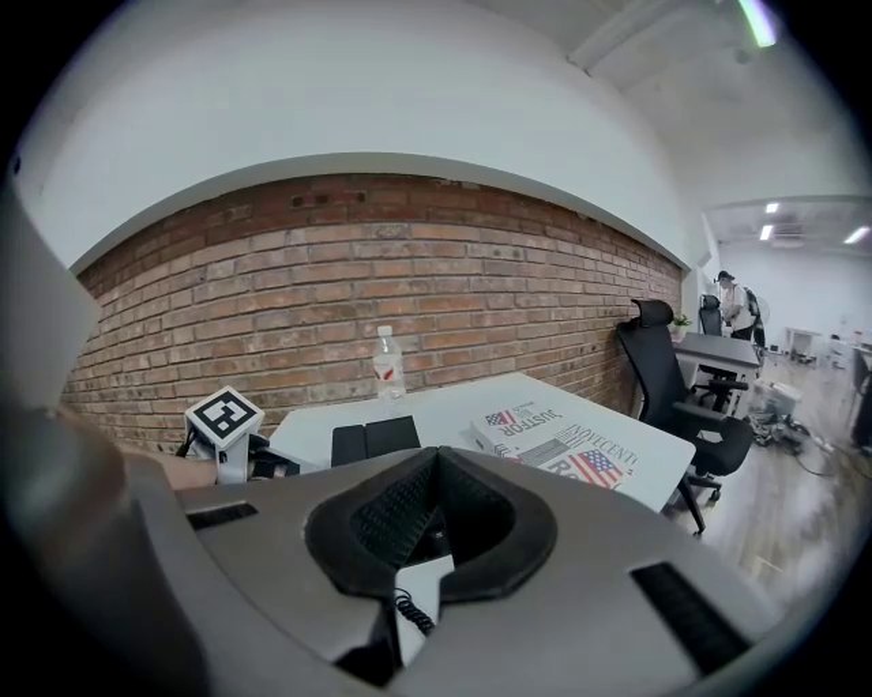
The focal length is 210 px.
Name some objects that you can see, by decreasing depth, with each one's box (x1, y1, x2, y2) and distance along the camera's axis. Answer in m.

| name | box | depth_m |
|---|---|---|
| clear plastic bottle | [373, 325, 406, 417] | 0.465 |
| white book | [470, 402, 638, 489] | 0.312 |
| black case | [331, 417, 421, 467] | 0.254 |

